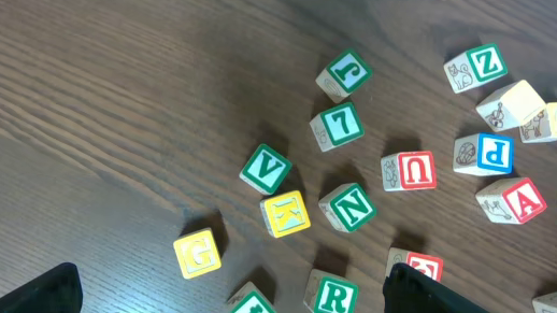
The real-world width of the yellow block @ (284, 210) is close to 3cm.
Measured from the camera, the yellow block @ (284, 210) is 27cm away.
